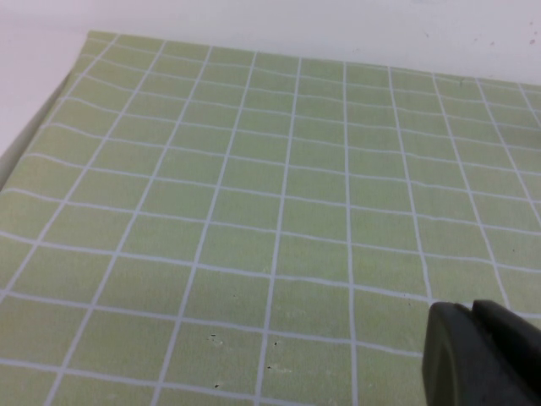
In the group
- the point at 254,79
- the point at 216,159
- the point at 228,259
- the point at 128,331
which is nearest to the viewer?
the point at 128,331

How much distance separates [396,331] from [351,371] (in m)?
0.041

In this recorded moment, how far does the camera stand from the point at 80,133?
0.418 metres

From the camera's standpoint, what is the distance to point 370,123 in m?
0.478

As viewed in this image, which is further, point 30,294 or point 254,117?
point 254,117

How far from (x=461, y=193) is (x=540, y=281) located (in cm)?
9.4

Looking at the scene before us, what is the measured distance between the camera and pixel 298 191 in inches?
15.36

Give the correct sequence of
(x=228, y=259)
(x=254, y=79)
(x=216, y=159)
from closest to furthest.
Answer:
(x=228, y=259), (x=216, y=159), (x=254, y=79)

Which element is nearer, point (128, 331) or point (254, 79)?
point (128, 331)

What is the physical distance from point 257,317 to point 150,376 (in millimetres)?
68

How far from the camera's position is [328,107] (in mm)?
493

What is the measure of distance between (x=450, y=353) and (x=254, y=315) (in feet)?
0.707

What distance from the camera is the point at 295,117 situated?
18.62 inches

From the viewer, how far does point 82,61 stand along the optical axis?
51.0 centimetres

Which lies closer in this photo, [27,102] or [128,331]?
[128,331]

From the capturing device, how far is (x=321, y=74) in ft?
1.792

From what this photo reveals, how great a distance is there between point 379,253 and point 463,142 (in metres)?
0.184

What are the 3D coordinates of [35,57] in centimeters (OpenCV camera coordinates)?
(-22.9, -15.1, 50.7)

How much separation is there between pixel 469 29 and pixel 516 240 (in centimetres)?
28.4

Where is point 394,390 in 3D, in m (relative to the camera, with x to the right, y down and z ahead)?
(0.067, 0.095, 0.272)

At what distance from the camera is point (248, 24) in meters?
0.559

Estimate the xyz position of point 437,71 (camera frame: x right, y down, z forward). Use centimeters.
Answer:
(19.4, -15.8, 58.6)

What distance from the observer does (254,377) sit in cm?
26.8
